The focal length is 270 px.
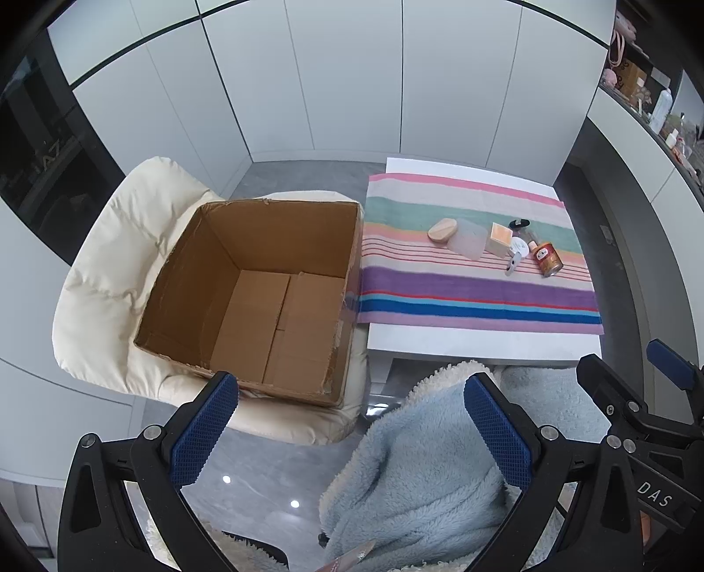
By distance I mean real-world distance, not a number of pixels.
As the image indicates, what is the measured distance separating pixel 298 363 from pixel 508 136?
1.363 m

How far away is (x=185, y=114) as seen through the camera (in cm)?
83.0

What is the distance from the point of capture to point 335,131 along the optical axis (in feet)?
4.032

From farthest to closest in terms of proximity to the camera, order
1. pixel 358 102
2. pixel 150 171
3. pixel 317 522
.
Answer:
pixel 358 102, pixel 317 522, pixel 150 171

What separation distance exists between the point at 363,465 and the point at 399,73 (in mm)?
1334

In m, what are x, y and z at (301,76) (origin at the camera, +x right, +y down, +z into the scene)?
(-0.231, -1.041, 0.941)

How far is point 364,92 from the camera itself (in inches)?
38.89

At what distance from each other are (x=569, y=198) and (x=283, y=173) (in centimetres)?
178.7

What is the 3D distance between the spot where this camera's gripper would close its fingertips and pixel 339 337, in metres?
0.179

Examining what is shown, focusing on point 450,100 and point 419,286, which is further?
point 450,100

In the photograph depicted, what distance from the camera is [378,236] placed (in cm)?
56.2

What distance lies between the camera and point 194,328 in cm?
46.7

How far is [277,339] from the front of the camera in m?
0.528

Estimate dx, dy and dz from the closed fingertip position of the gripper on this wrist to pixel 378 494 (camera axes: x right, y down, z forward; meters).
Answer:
(0.035, 0.211, 0.141)

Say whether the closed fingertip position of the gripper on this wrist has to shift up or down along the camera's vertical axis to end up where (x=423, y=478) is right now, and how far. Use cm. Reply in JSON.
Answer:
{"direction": "down", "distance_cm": 19.1}

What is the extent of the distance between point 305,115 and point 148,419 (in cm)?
163.8

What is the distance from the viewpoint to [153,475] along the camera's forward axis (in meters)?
0.044

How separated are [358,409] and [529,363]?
1.166 feet

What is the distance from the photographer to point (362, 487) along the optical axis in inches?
11.16

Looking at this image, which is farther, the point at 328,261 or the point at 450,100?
the point at 450,100

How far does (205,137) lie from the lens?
1022mm

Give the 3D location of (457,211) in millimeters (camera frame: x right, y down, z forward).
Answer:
(259, -208, 597)

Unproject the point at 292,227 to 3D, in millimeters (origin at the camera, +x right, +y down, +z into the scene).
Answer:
(-101, -123, 455)

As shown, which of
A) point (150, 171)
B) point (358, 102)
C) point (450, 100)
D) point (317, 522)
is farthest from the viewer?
point (358, 102)

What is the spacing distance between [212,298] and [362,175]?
1.101m

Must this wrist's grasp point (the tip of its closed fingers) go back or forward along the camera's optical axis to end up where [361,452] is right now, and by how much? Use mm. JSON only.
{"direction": "forward", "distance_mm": 188}
